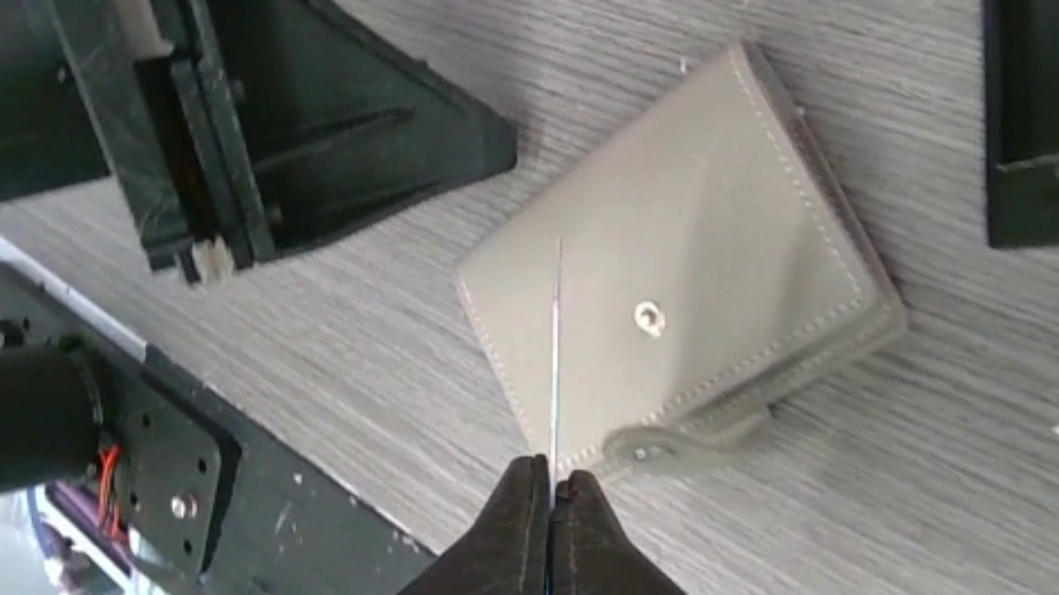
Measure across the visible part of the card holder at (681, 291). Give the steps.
Real size ≈ 8.1 cm
Edge pixels: (590, 154), (754, 426)
Size in pixels = √((754 − 590)² + (426 − 154)²) = 318 px
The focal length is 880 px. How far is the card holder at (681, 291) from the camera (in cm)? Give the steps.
Distance = focal length × real size ÷ size in pixels = 880 × 8.1 ÷ 318 = 22.4 cm
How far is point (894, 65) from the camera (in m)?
0.20
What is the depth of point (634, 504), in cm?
25.5
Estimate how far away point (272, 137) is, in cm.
20.3
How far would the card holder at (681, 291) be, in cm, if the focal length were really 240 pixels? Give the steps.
Distance = focal length × real size ÷ size in pixels = 240 × 8.1 ÷ 318 = 6.1 cm
